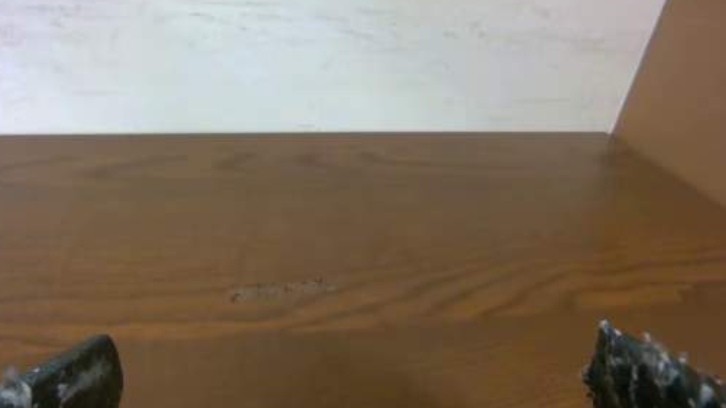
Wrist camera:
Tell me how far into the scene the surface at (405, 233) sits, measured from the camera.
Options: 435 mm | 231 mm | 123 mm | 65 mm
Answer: 435 mm
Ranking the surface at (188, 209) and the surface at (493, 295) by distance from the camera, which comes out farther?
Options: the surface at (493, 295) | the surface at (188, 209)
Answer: the surface at (188, 209)
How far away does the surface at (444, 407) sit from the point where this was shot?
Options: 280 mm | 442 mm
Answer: 280 mm
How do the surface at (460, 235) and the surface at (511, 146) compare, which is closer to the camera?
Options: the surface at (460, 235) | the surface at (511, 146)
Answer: the surface at (460, 235)
